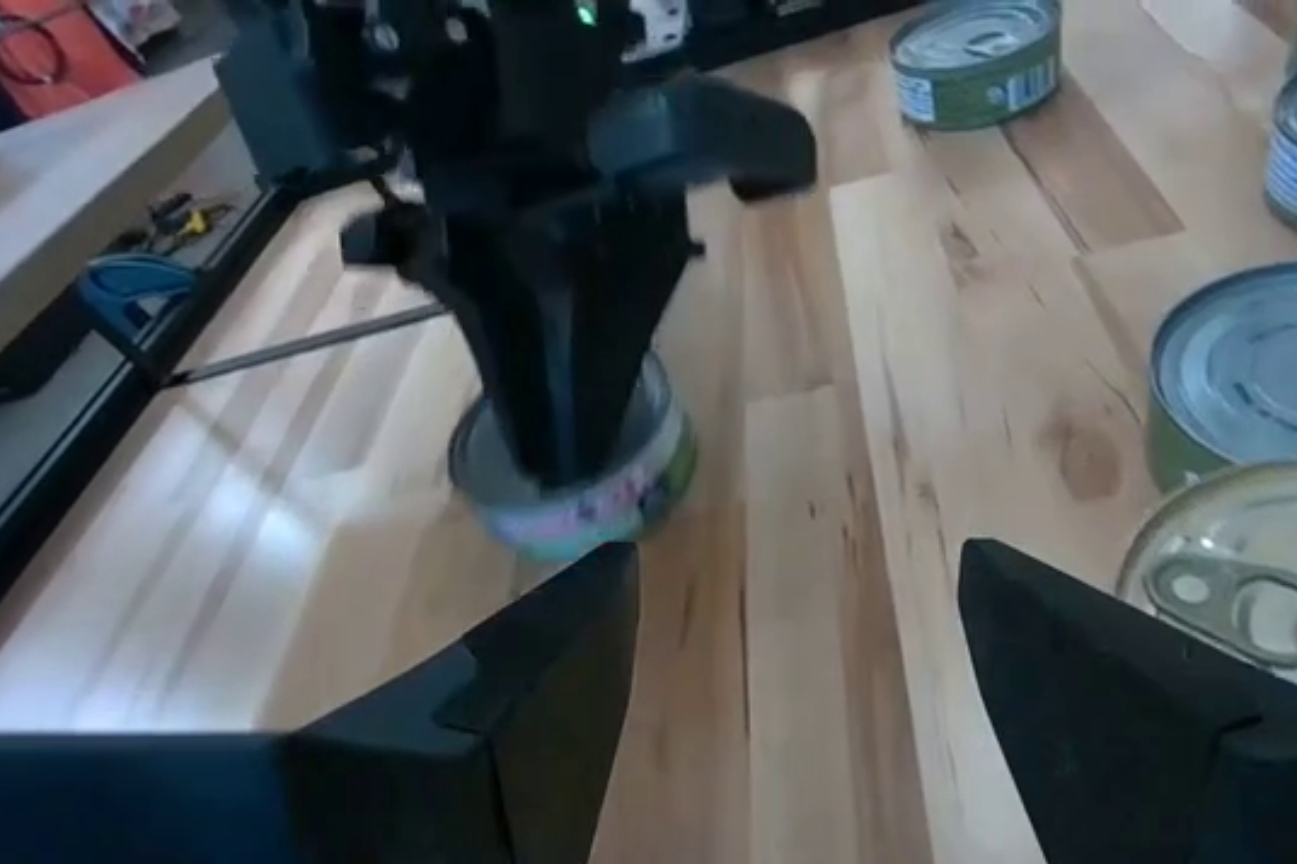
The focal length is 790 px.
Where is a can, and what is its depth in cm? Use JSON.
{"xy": [978, 52], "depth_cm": 37.9}
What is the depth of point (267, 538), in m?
0.34
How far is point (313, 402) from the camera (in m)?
0.40
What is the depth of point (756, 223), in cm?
39.3
